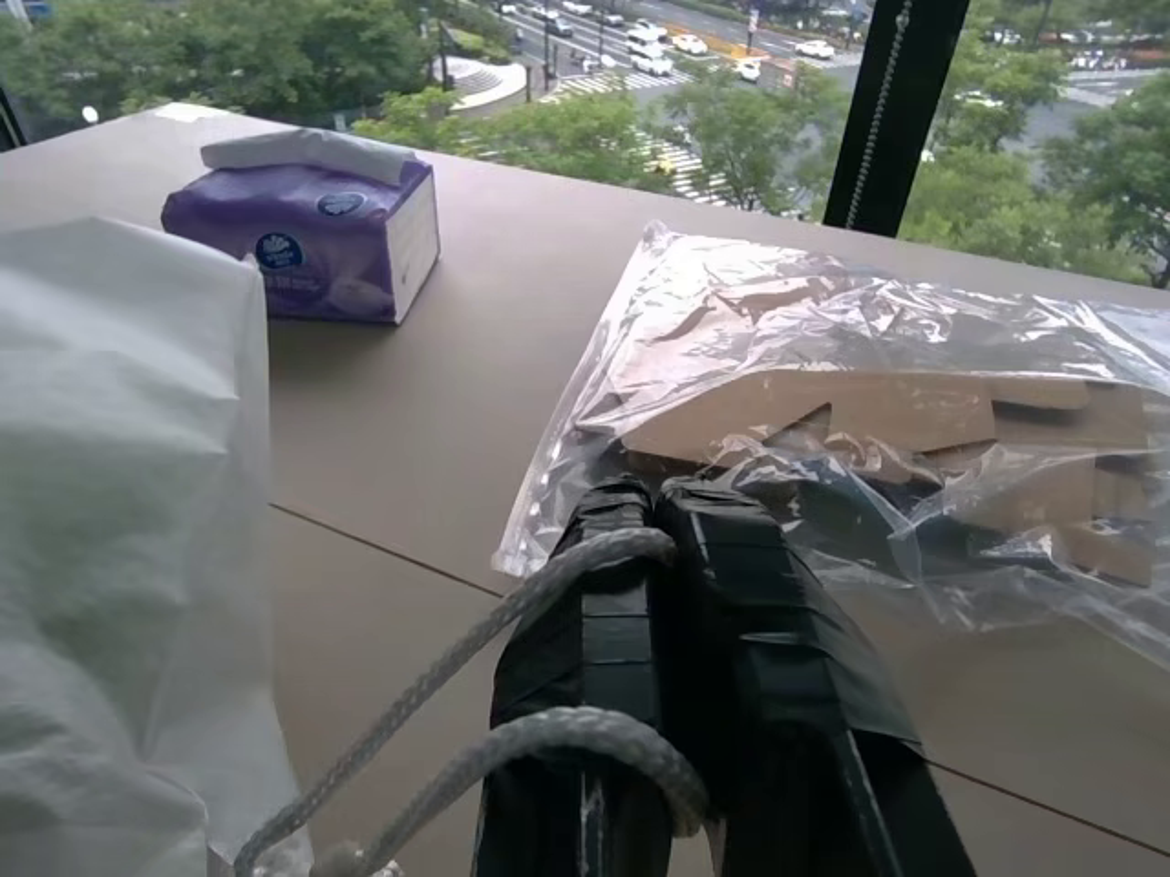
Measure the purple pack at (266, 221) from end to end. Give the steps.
True size ~ 13.6 cm
Opposite edges: (163, 215), (436, 231)
Size in pixels = sqrt((436 - 163)**2 + (231 - 215)**2) = 273 px
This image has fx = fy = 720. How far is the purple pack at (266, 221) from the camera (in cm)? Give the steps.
Depth = focal length * true size / size in pixels = 720 * 13.6 / 273 = 35.9 cm
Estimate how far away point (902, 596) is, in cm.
23.8
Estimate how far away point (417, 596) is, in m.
0.235
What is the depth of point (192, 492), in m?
0.142
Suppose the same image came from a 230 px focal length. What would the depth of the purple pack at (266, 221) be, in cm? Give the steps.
Depth = focal length * true size / size in pixels = 230 * 13.6 / 273 = 11.5 cm
